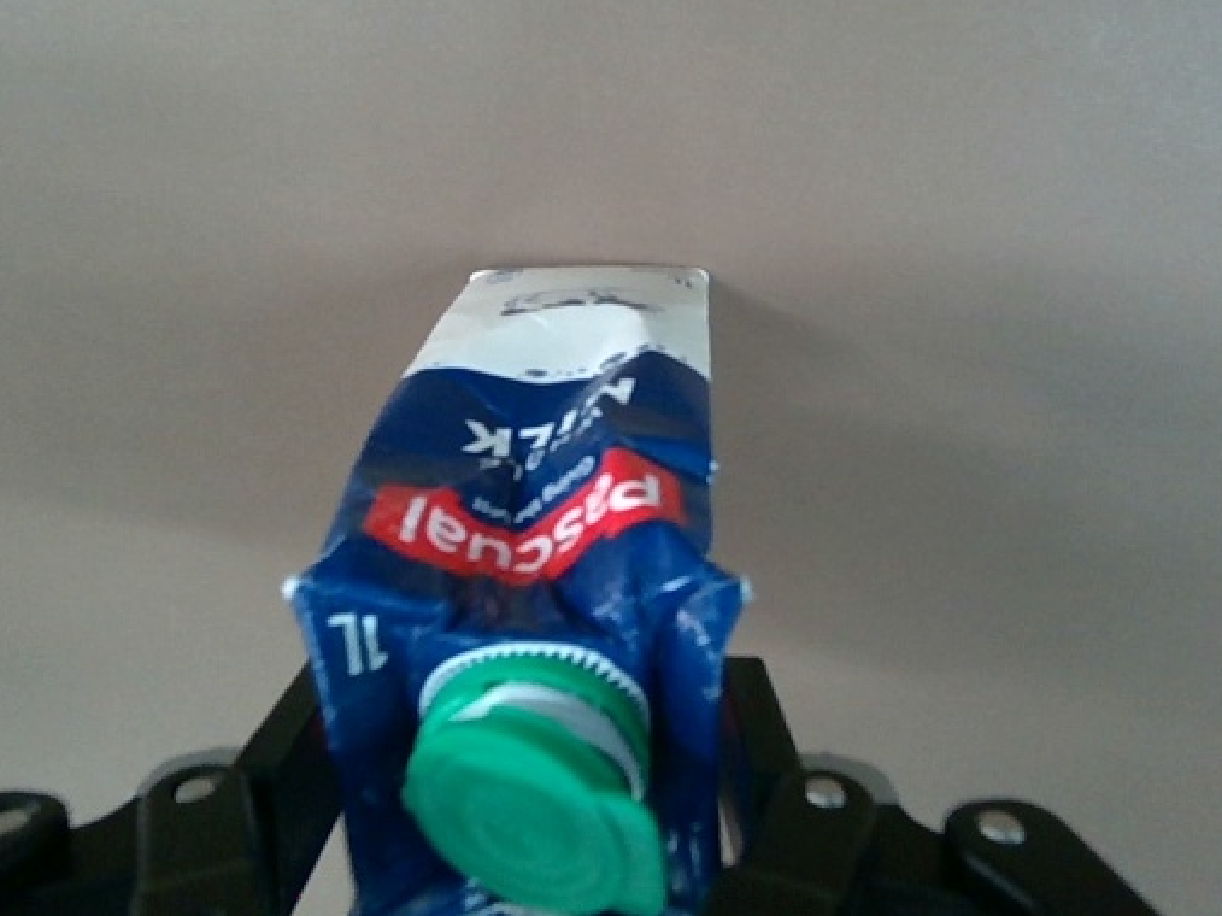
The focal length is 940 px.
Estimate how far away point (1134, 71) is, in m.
0.270
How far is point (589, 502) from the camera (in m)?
0.144
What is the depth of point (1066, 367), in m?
0.299
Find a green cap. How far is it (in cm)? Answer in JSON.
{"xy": [529, 767], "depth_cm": 11.1}
